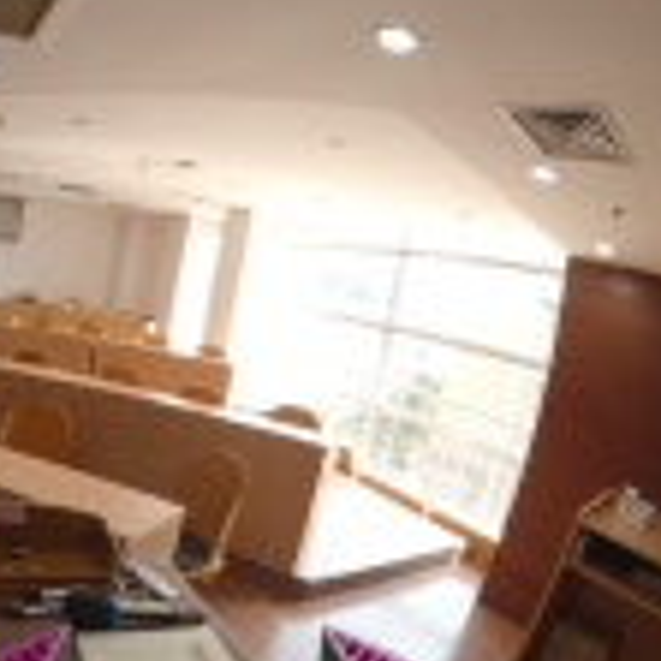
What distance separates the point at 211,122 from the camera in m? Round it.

2.6 m

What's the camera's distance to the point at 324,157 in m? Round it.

3.0 m

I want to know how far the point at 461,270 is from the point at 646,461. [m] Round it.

2.6 m

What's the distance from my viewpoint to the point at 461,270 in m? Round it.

4.9 m

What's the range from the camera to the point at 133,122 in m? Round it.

2.8 m

